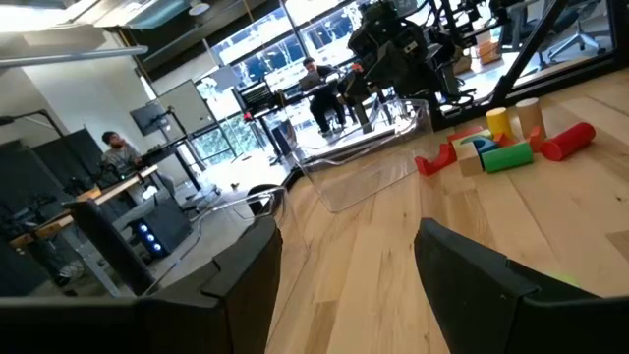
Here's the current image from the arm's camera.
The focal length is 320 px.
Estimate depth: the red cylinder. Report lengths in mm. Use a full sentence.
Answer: Seen from the camera, the red cylinder lies at a depth of 392 millimeters.
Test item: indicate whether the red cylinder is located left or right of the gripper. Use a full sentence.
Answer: The side of the gripper that the red cylinder is on is the right.
